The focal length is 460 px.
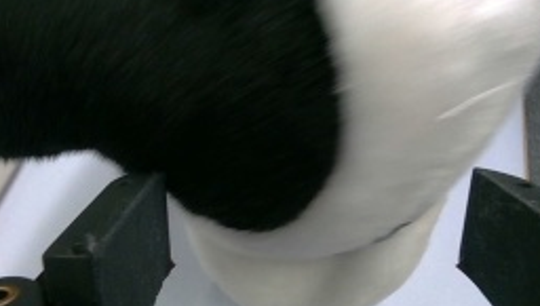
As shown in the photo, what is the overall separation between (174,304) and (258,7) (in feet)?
0.585

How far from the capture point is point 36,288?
0.212 ft

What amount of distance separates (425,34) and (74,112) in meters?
0.084

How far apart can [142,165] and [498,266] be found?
0.287ft

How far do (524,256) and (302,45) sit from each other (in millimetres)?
61

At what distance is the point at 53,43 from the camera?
4.19 inches

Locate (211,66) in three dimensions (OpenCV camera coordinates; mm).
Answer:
(-13, -20, 105)

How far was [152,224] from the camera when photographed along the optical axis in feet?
0.296

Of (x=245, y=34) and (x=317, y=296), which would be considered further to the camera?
(x=317, y=296)

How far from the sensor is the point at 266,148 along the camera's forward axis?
0.361 feet

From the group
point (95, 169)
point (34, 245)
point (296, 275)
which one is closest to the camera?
point (296, 275)

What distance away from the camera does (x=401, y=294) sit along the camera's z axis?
243 mm

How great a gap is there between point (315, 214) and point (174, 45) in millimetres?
57

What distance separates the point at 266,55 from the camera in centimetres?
10.3

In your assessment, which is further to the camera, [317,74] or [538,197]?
[317,74]

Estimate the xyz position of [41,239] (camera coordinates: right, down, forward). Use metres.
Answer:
(-0.126, 0.048, 0.252)

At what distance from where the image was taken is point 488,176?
93 mm

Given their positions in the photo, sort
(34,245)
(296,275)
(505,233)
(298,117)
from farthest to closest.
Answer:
(34,245)
(296,275)
(298,117)
(505,233)

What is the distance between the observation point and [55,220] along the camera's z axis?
0.852 feet

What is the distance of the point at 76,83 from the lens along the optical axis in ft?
0.359

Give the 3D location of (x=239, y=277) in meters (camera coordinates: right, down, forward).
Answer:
(-0.011, 0.045, 0.165)

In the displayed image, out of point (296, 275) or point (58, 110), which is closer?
point (58, 110)

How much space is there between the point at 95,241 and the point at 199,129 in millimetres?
46
